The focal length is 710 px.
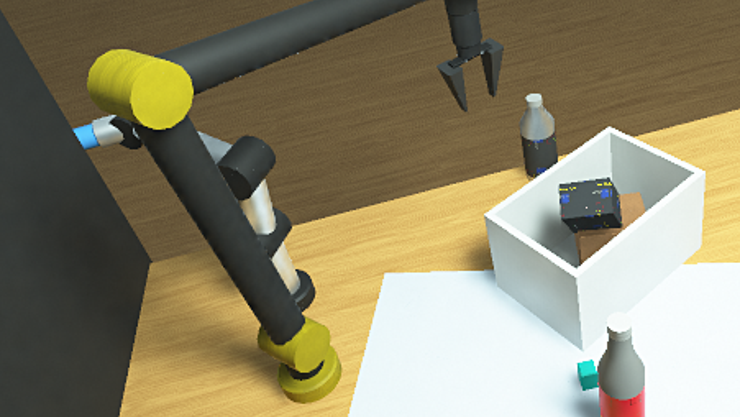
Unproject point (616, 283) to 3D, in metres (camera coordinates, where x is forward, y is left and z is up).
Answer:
(1.061, -0.375, -0.115)

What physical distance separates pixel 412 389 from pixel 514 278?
23.7 cm

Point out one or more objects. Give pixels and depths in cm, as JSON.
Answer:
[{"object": "bottle", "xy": [621, 384], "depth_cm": 87.7}, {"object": "box", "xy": [589, 206], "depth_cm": 106.4}]

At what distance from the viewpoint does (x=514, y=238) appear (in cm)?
108.5

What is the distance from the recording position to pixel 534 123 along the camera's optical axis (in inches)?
51.93

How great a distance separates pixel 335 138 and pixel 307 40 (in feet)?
6.582

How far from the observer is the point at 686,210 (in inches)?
43.09

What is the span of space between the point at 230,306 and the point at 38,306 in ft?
1.151

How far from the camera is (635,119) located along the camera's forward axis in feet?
8.415

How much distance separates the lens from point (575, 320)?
41.77 inches

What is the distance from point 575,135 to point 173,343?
1736mm

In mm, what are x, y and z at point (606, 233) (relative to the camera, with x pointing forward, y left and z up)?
(1126, -383, -42)

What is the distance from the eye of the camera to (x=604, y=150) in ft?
4.008

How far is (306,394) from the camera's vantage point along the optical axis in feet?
3.754

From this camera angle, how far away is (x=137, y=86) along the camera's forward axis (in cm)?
76.6
